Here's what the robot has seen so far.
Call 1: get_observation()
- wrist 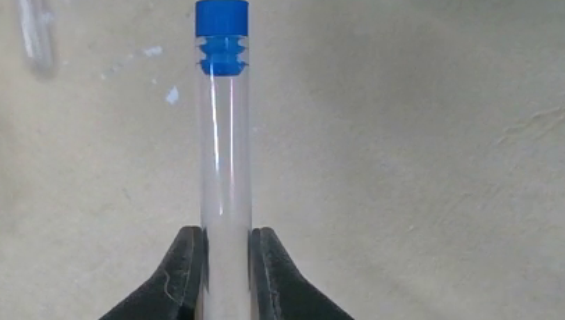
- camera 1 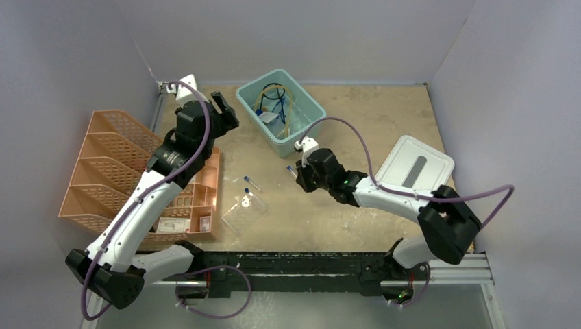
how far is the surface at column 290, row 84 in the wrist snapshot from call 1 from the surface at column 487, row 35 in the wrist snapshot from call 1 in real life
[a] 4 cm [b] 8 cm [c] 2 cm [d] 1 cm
b
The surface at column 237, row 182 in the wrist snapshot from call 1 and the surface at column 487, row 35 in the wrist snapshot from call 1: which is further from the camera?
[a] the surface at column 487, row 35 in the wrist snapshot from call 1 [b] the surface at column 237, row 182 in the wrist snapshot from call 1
a
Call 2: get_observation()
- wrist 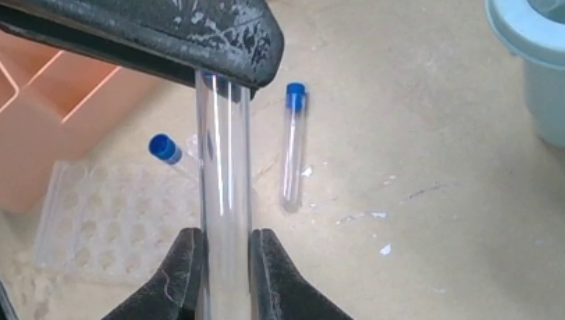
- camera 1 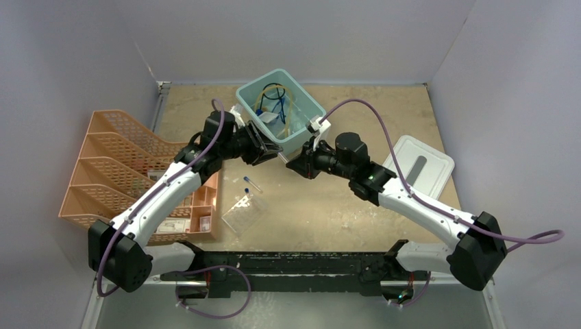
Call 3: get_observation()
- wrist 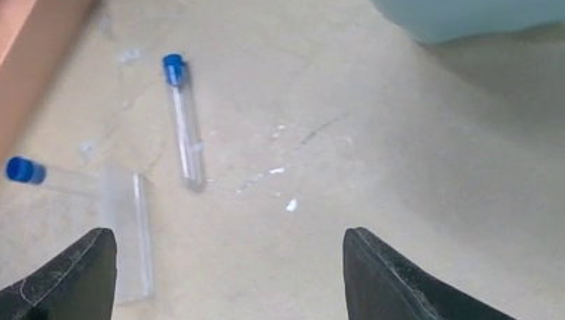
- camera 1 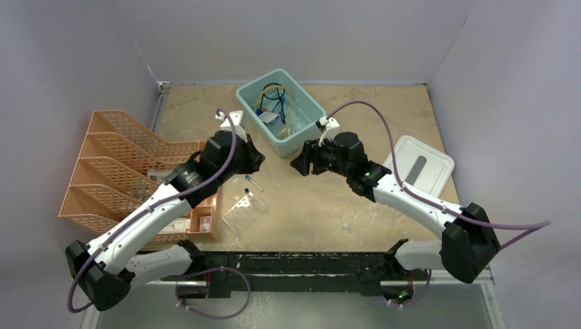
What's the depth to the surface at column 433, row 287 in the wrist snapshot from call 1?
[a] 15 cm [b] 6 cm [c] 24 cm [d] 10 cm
c
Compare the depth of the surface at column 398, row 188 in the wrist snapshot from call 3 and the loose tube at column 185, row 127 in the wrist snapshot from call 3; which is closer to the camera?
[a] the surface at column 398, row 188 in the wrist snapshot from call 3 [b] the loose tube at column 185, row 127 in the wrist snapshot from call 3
a
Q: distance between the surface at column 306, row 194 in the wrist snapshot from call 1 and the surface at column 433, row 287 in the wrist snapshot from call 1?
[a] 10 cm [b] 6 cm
b
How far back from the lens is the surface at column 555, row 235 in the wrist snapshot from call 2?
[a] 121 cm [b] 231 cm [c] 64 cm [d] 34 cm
d
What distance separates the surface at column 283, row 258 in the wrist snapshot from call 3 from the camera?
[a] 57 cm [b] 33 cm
b
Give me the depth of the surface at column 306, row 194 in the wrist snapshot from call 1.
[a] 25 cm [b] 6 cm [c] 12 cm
a
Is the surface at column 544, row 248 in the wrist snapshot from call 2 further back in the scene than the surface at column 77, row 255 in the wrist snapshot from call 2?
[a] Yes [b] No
b
